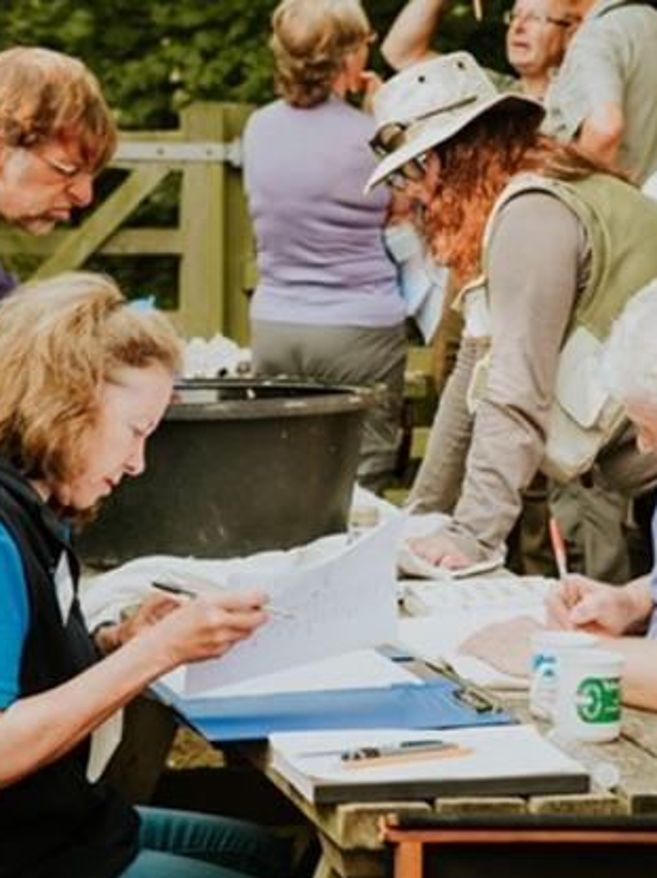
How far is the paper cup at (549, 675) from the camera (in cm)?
363.3
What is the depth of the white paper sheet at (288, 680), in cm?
385.0
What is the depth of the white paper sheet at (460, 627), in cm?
411.7
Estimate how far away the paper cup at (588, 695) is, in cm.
344.5
